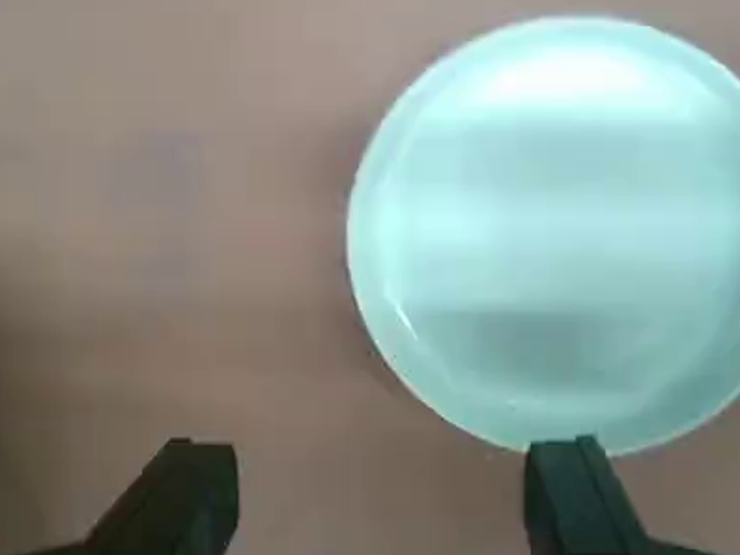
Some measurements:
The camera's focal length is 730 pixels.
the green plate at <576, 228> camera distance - 304 mm.
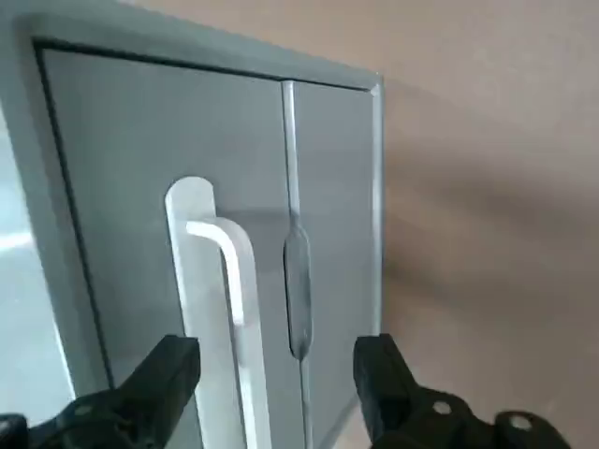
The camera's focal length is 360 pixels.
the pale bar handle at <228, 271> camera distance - 175 mm.
